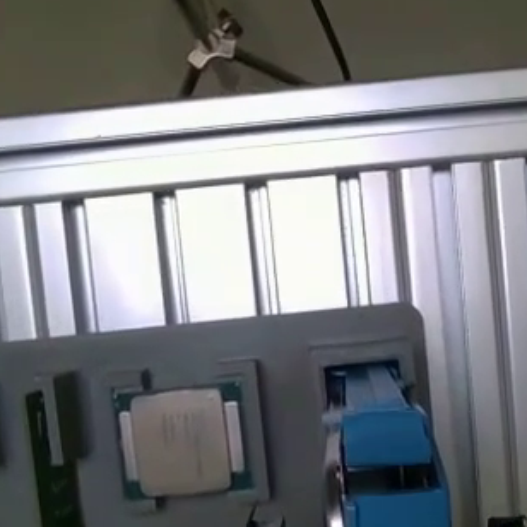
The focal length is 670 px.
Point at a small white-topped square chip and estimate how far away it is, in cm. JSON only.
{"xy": [180, 452], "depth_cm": 26.9}
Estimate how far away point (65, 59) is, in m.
1.020
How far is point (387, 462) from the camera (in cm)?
13.2
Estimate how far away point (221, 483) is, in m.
0.271
